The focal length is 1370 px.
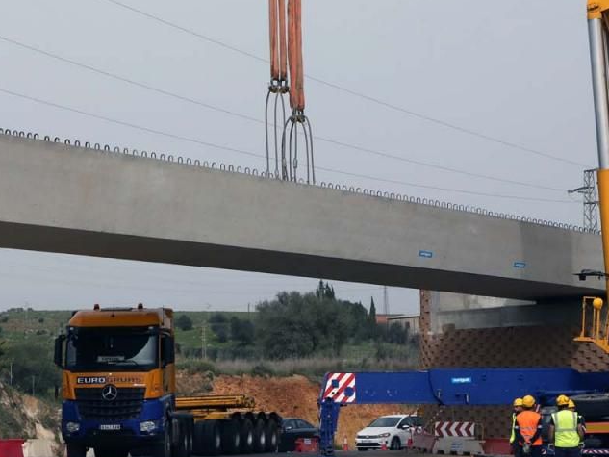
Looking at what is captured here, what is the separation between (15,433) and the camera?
60049mm

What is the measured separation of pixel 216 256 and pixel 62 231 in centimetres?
566

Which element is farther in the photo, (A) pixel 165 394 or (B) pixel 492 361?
(B) pixel 492 361

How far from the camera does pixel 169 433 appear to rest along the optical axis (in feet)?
113

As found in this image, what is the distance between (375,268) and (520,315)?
483 inches

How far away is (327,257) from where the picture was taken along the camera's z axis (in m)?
35.3

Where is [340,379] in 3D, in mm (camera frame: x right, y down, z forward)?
(709, 3030, 27514)

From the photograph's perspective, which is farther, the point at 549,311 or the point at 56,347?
the point at 549,311

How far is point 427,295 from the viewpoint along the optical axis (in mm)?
52019

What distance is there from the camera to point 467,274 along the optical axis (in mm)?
39958

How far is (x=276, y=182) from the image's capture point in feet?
111

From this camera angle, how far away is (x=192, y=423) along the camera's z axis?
3879cm

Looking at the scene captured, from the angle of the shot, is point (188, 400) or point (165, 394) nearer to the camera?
point (165, 394)

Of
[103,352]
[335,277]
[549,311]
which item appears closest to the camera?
[103,352]

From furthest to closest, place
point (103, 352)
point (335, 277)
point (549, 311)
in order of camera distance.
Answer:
point (549, 311) → point (335, 277) → point (103, 352)

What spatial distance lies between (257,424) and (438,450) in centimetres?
652

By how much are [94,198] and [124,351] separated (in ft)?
15.3

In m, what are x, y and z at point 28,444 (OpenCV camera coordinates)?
(-8.65, 6.76, 42.42)

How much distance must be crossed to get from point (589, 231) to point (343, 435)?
30.6 m

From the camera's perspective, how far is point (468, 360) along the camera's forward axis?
5008cm

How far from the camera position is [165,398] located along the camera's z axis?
33722 millimetres

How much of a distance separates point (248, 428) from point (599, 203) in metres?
17.2

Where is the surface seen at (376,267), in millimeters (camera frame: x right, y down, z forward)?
(1990, 1092, 38028)
